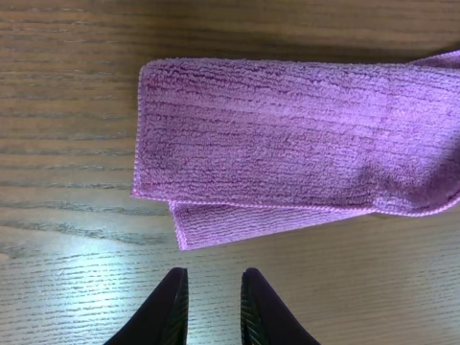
How far sideways must you move the gripper to be aligned with the folded cloth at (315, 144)?
63 mm right.
From this vantage point, how far off is the folded cloth?
About 188 mm.
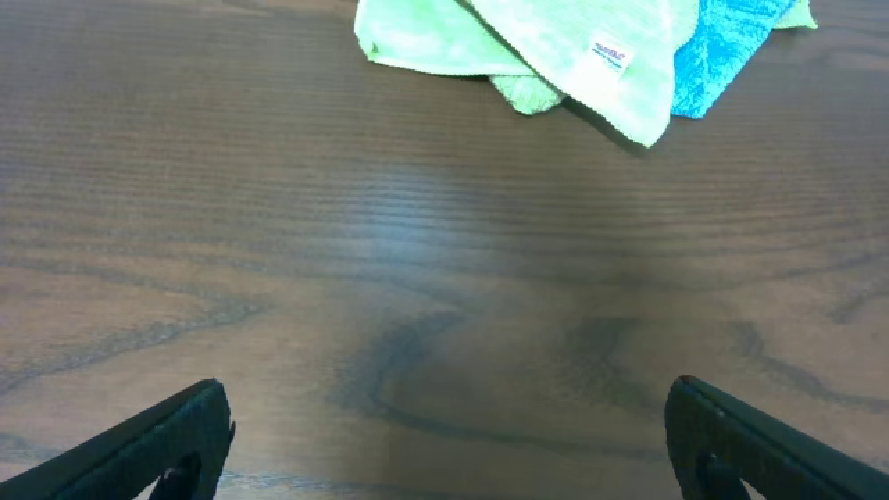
How far sideways must you move the gripper to be aligned with the white tag at (607, 54)?
79 mm right.
From this vantage point, how far off is the white tag at (607, 54)?
About 214 mm.
